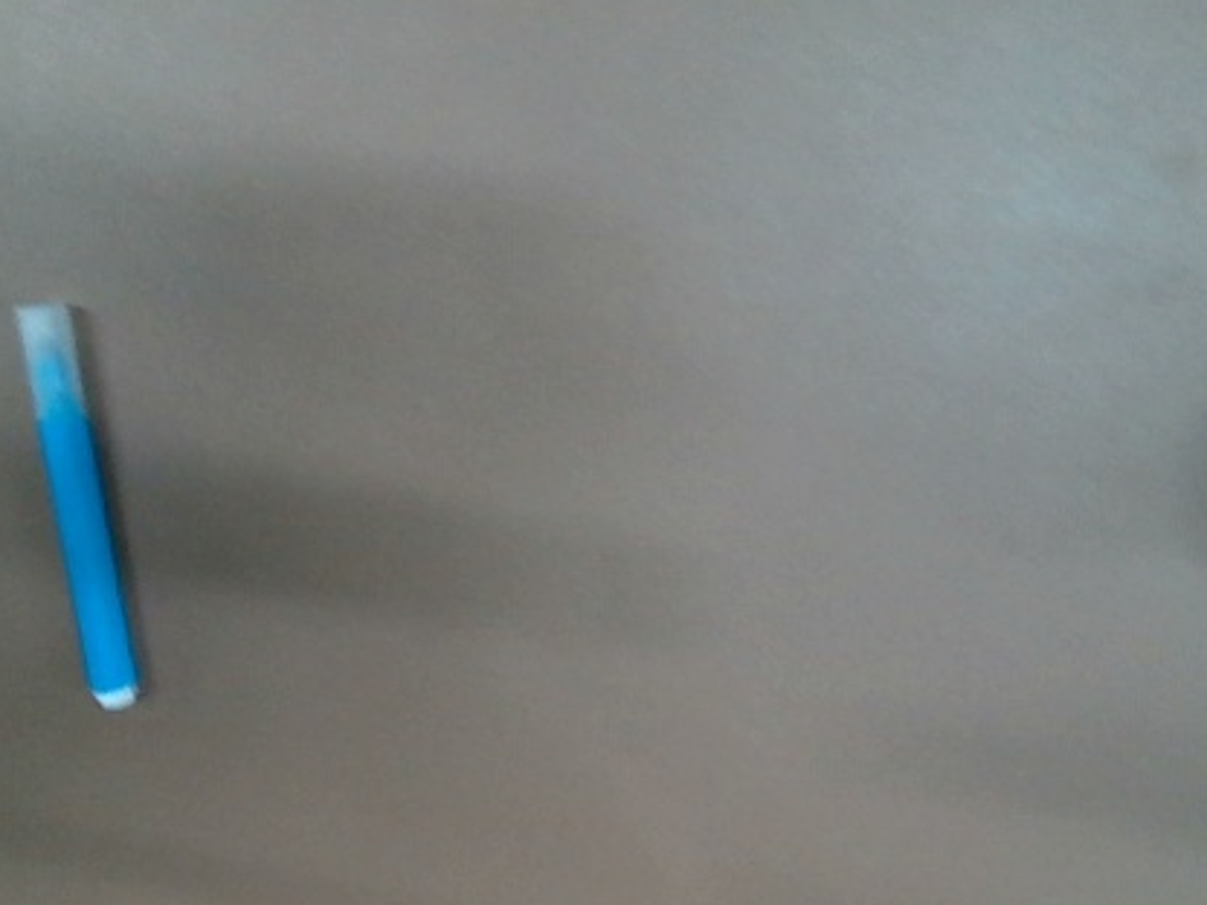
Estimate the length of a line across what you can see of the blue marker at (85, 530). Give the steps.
Actual size ≈ 13.3 cm
Endpoints: (42, 305), (120, 709)
Size in pixels = √((120 - 42)² + (709 - 305)²) = 411 px
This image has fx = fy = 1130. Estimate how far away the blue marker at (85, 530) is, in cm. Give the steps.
Distance from the camera = focal length · actual size / size in pixels = 1130 · 13.3 / 411 = 36.6 cm
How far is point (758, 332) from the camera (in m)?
0.33
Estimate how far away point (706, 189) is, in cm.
31.6
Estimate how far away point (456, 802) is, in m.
0.39
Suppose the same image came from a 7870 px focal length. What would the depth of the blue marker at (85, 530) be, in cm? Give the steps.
Distance from the camera = focal length · actual size / size in pixels = 7870 · 13.3 / 411 = 254.7 cm
